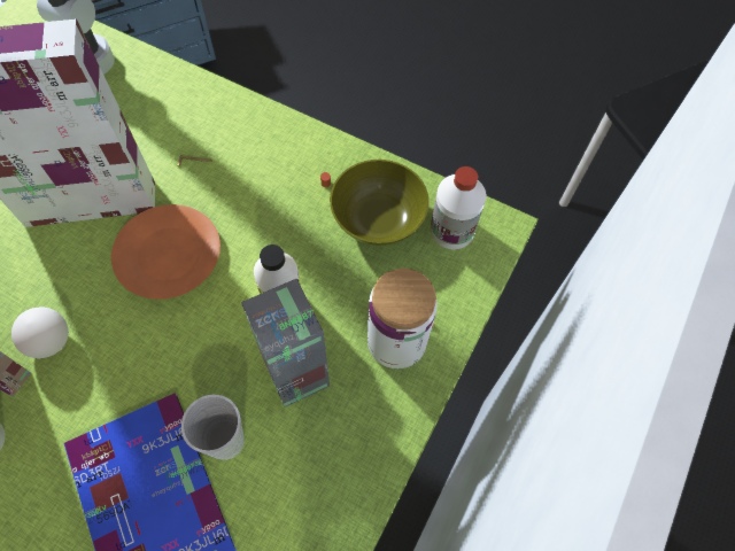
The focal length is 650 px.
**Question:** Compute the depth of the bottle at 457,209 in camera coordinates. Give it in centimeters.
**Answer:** 86.4

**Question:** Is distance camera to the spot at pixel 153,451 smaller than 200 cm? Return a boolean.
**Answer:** true

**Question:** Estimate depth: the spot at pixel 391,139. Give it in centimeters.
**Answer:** 217.8

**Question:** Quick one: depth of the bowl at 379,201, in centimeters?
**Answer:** 98.2

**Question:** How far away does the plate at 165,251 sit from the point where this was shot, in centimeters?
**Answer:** 93.8

